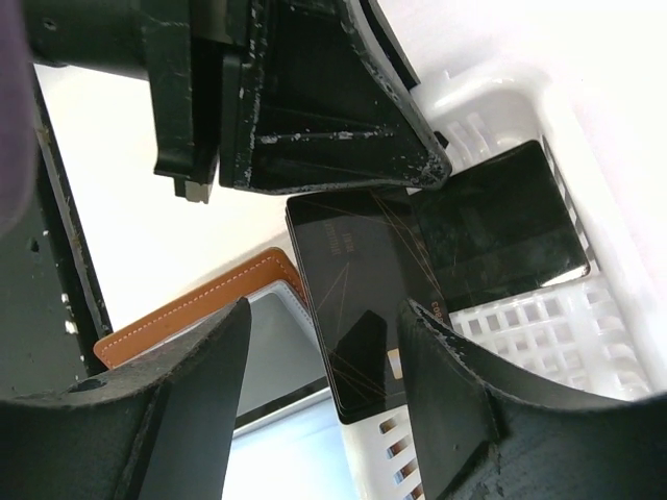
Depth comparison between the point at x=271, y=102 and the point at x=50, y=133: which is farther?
The point at x=50, y=133.
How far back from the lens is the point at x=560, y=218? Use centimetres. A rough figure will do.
15 centimetres.
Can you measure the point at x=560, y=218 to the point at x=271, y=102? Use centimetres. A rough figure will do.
11 centimetres.
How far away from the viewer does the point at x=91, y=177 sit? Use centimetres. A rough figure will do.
25 centimetres.
